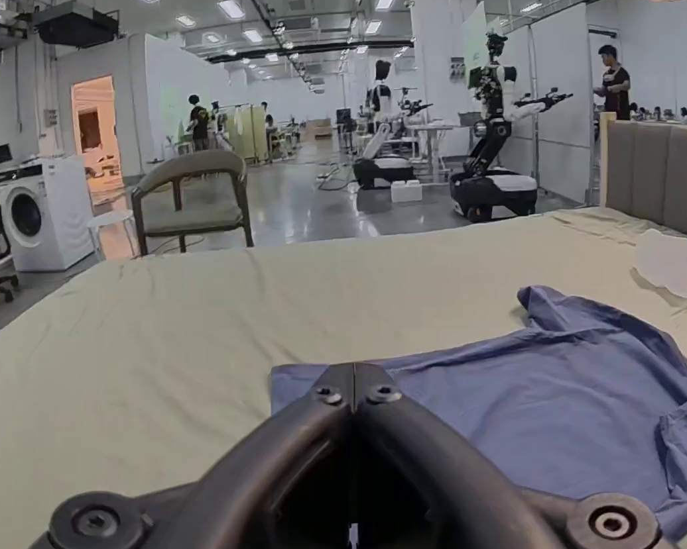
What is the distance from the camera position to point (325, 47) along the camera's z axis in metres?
6.981

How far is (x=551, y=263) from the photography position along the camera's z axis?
2.914ft

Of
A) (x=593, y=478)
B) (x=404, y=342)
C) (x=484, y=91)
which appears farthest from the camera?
(x=484, y=91)

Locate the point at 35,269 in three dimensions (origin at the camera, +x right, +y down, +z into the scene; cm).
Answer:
(-243.9, 8.0, 235.8)

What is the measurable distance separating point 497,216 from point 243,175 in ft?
6.578

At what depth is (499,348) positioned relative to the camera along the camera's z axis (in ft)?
1.940

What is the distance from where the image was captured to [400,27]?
700.5cm

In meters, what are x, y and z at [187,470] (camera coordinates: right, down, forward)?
(-0.194, 0.257, 0.420)

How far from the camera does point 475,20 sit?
3.489 metres

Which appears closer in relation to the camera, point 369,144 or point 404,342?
point 404,342

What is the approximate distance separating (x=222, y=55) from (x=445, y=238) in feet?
25.974

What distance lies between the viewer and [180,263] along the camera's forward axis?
113.6cm

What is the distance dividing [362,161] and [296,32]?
5120mm

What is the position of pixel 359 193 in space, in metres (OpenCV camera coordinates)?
(0.191, -0.953, 4.331)

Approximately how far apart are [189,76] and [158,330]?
812.7cm

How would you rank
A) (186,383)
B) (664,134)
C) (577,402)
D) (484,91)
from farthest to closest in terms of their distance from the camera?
(484,91), (664,134), (186,383), (577,402)

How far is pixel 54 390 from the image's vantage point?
53.6 cm

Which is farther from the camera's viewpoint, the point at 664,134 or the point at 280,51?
the point at 280,51

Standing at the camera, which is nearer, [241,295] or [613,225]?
[241,295]

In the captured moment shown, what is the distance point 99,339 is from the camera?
706 mm

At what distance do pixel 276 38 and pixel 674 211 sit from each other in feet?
26.782

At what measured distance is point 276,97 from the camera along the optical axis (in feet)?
23.758

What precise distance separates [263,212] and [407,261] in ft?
9.984
